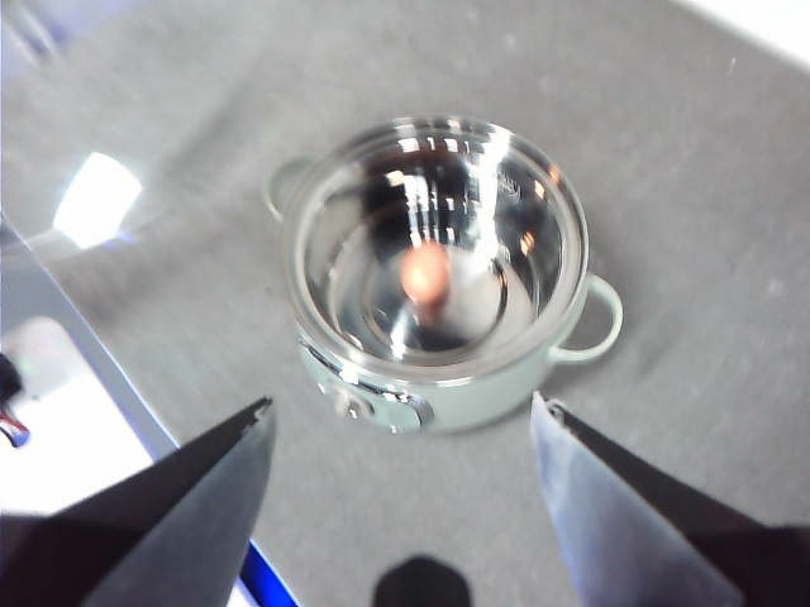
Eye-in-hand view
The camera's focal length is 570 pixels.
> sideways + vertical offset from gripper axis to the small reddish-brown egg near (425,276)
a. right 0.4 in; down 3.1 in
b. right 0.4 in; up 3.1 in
a. right 0.4 in; down 3.1 in
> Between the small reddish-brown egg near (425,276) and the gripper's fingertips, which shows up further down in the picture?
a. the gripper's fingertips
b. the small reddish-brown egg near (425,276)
a. the gripper's fingertips
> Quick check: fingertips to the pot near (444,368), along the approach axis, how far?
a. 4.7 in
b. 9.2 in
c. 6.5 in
b. 9.2 in
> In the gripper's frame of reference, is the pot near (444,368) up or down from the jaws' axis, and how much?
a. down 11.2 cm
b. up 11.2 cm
a. down 11.2 cm
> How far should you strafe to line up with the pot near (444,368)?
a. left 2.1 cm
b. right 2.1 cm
b. right 2.1 cm
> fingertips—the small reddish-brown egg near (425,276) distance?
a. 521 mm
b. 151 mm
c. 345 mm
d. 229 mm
c. 345 mm
